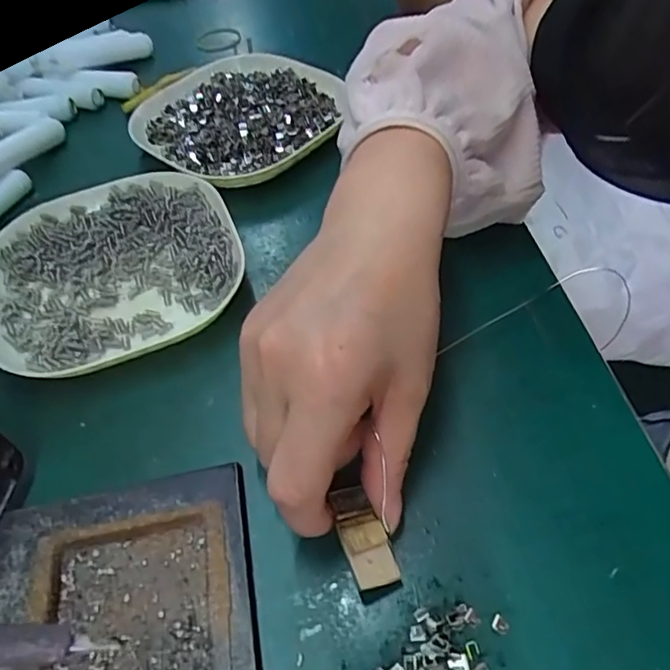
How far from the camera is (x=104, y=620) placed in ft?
0.706

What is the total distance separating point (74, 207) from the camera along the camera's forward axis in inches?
13.97

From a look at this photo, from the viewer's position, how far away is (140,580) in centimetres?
22.3

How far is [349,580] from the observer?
8.61 inches

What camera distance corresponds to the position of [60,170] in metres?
0.420

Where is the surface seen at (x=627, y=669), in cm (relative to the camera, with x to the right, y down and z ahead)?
(10.1, 11.6, 19.4)

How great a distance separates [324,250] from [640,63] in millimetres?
175

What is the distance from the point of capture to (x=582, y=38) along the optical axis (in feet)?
0.918

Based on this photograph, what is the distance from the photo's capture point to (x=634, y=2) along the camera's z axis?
0.857 ft

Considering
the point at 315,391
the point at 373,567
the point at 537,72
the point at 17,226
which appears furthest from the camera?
the point at 17,226

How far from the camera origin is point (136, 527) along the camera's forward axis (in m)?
0.227

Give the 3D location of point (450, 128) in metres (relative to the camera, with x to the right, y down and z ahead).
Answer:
(0.054, -0.097, 0.263)

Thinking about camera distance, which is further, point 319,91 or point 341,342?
point 319,91

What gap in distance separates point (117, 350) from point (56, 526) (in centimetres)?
9.5

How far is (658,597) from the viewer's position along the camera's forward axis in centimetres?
20.5

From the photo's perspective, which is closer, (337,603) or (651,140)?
(337,603)

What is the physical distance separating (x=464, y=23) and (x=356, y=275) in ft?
0.574

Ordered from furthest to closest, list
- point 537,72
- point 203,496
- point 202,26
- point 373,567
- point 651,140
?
point 202,26 → point 537,72 → point 651,140 → point 203,496 → point 373,567

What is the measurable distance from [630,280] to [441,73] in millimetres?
454

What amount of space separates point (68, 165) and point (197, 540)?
31.7 cm

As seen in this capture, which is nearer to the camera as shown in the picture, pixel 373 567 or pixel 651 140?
pixel 373 567

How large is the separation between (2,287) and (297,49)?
32.8 centimetres

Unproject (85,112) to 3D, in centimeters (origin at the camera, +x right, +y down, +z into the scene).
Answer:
(-19.9, -17.7, 44.6)
